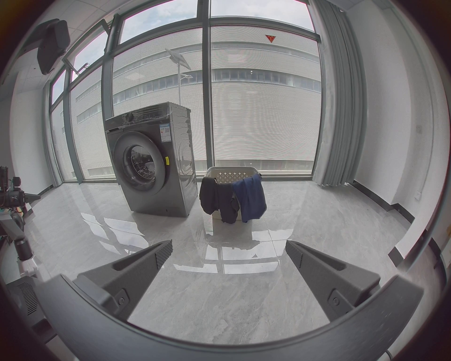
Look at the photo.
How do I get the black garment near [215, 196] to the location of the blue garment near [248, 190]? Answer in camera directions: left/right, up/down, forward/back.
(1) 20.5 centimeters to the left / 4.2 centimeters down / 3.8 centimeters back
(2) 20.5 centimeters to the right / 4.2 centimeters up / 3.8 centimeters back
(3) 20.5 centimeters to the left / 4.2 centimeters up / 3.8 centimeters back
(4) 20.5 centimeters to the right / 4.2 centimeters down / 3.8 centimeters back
(2)
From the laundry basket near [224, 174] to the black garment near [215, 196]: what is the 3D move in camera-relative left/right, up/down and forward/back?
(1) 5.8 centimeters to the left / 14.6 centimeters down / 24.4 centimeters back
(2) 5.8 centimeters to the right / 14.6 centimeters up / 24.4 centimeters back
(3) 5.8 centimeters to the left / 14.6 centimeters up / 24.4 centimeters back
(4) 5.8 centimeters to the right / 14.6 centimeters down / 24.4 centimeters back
(1)
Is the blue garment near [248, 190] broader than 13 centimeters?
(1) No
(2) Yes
(2)
